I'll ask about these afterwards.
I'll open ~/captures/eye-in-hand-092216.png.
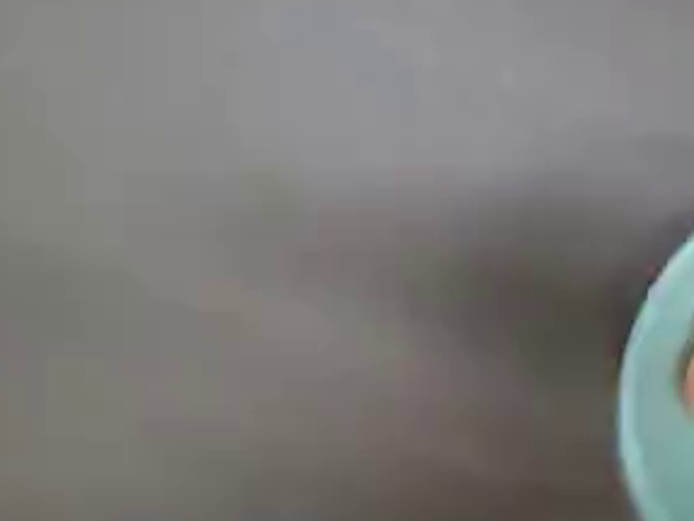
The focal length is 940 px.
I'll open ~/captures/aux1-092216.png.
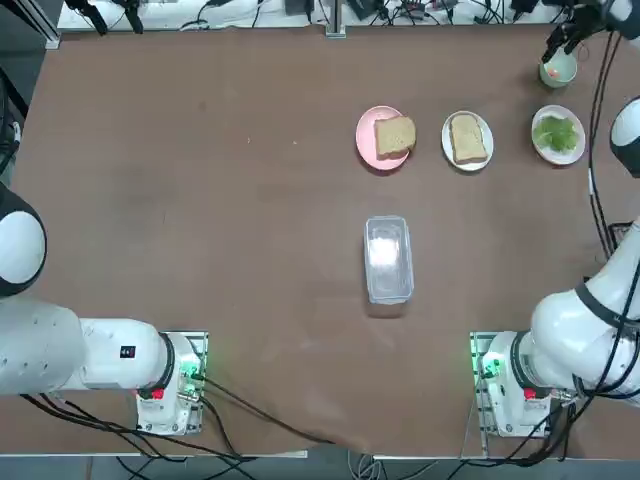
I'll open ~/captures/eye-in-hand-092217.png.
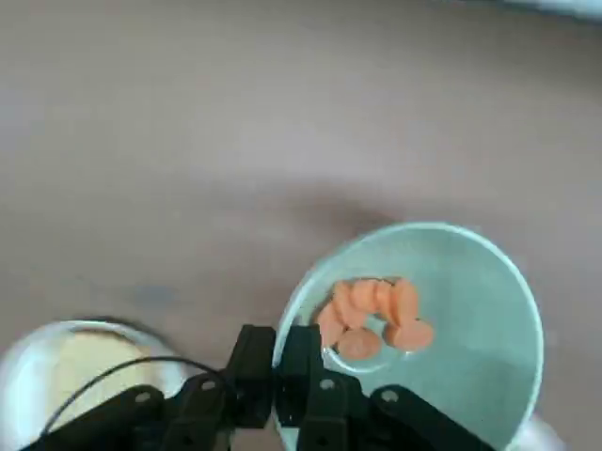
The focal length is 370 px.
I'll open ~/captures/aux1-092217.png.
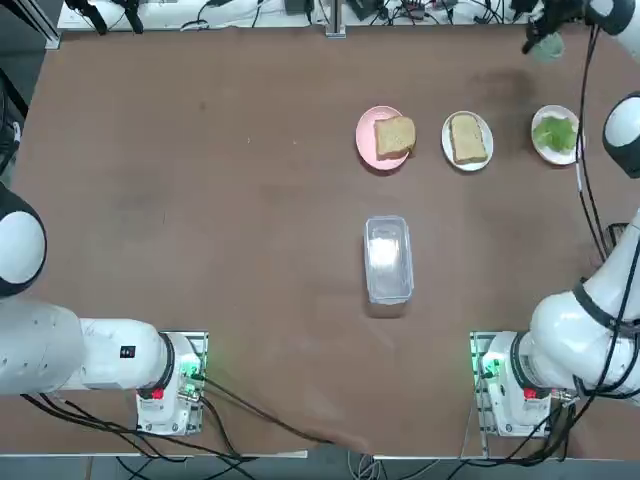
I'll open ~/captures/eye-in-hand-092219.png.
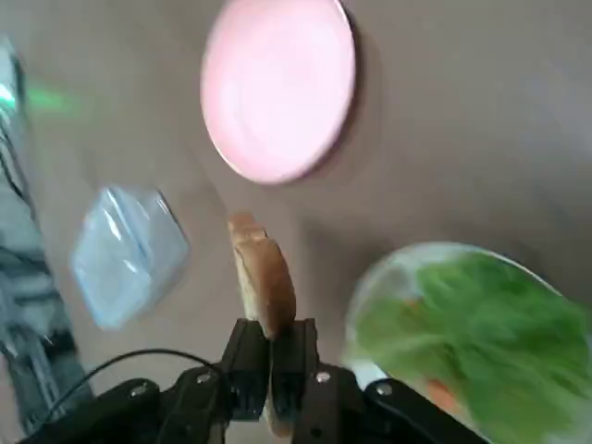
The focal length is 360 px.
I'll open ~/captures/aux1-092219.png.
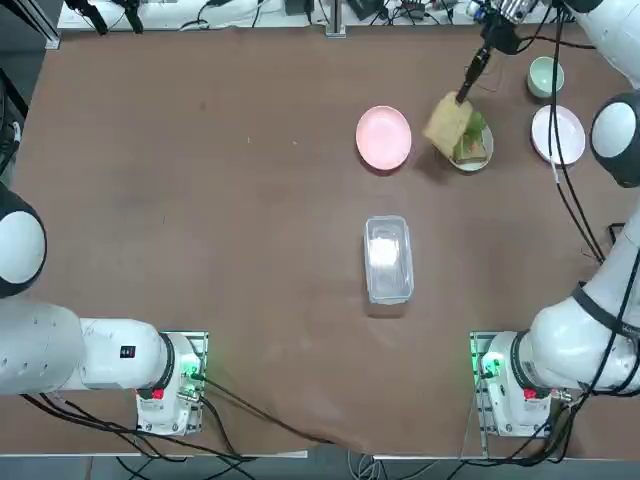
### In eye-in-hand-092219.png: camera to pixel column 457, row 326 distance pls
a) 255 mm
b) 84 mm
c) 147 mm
a

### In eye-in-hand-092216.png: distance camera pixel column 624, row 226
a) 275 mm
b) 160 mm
a

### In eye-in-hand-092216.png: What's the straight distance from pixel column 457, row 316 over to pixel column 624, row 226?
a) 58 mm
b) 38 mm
a

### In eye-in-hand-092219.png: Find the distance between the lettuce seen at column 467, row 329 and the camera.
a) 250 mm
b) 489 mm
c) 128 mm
a

